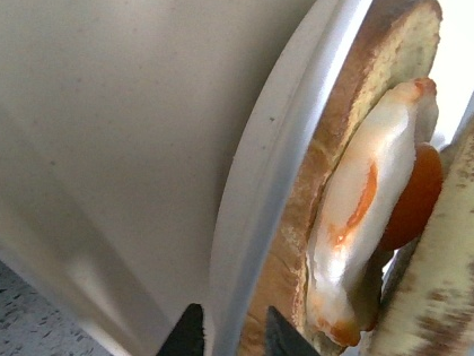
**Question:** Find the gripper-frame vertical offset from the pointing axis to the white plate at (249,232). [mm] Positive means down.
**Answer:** -28

